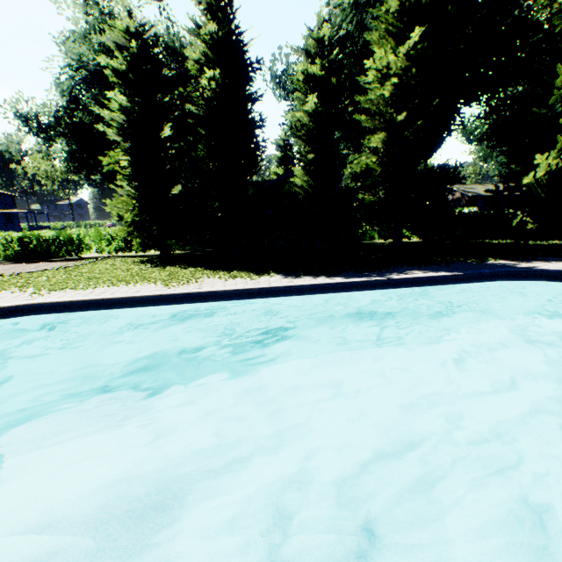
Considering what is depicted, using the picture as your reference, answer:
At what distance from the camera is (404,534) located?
4199mm

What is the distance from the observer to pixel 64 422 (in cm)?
738

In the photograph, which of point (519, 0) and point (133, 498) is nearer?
point (133, 498)

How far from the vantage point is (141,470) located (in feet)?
18.8

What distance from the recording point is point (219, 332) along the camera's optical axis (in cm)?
916

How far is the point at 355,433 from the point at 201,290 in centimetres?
578

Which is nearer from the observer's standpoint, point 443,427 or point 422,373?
point 443,427

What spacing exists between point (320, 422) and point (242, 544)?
2.82 meters

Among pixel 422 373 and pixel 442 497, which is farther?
pixel 422 373

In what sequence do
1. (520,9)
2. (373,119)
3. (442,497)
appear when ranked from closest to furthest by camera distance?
(442,497), (373,119), (520,9)

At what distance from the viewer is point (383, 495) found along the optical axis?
4.78 meters

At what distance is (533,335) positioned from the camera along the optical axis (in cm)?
957

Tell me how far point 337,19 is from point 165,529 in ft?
91.5

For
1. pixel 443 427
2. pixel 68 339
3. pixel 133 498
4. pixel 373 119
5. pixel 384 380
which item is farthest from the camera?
pixel 373 119

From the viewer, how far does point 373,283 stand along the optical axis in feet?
31.2

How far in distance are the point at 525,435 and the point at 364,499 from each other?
3.71 meters

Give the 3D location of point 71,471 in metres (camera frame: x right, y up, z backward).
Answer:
(-4.36, -3.97, -5.84)

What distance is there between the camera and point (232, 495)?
5.03 metres

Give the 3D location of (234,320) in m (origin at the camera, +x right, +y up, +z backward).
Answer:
(-1.53, -1.30, -9.14)

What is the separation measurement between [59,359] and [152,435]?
447 centimetres

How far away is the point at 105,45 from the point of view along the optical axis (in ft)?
80.8

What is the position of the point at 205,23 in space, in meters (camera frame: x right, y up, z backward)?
(-3.79, 13.01, -14.19)

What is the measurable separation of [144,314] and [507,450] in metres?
9.47
